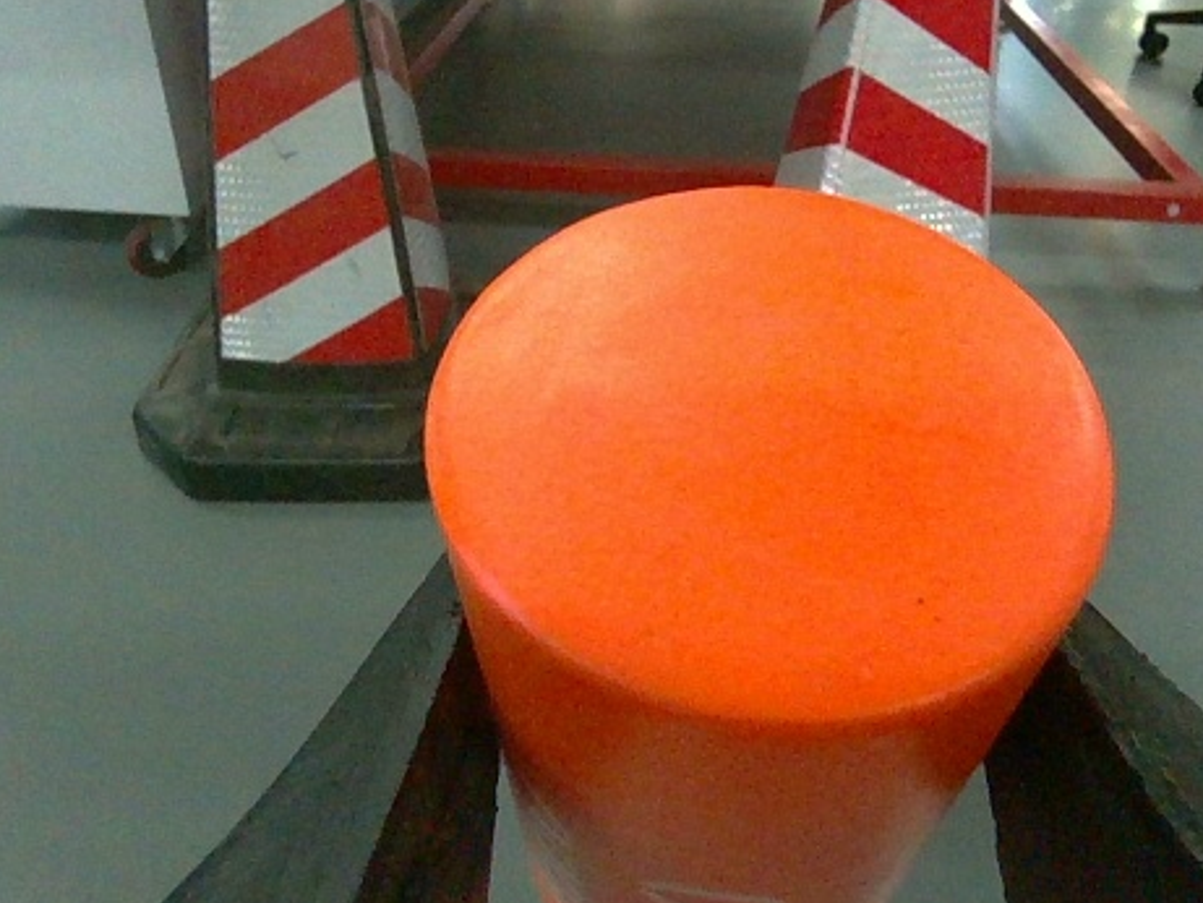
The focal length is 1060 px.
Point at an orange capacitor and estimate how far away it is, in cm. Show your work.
Pixel: (771, 460)
Edges: (455, 566), (1097, 566)
Size in the image = 1097 − 455 = 642 px
Real size ≈ 3.9 cm
Depth = focal length × real size / size in the image = 1060 × 3.9 / 642 = 6.4 cm
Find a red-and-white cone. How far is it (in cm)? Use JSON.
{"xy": [296, 395], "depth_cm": 100.5}
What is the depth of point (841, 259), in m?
0.075
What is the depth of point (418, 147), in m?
1.037
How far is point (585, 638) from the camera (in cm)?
6.1
